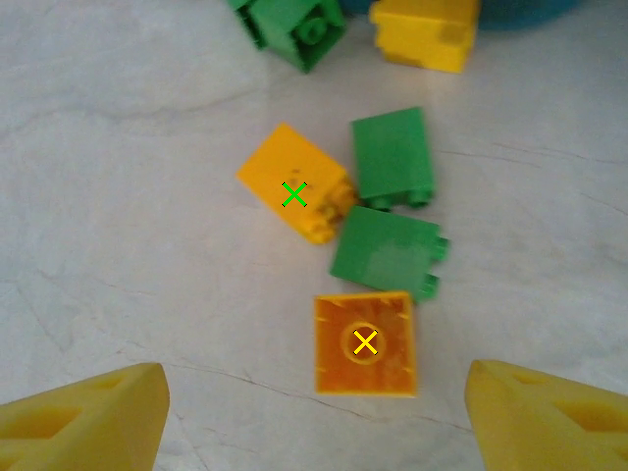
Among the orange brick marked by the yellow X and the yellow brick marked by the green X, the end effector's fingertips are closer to the orange brick.
